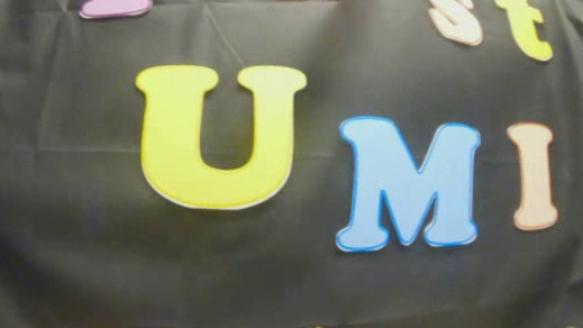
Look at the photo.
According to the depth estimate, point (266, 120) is 703 millimeters from the camera.
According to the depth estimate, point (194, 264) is 669 millimeters from the camera.
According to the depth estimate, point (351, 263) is 717 millimeters from the camera.
